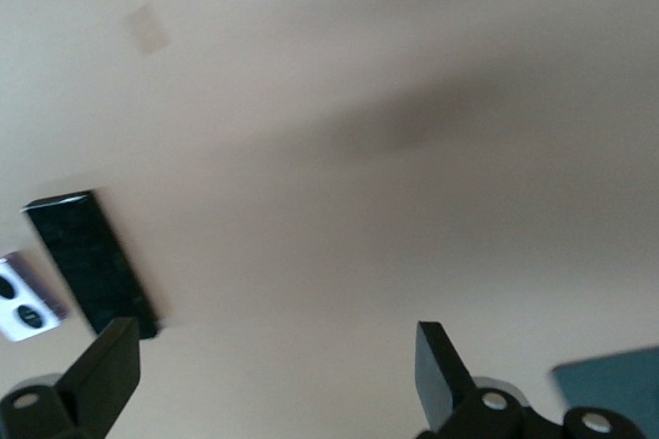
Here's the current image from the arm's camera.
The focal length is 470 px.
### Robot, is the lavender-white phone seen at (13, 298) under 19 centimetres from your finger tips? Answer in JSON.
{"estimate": false}

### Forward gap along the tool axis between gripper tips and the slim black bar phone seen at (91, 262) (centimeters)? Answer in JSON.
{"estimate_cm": 25.3}

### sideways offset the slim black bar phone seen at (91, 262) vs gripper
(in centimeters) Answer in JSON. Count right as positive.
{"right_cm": -18.6}

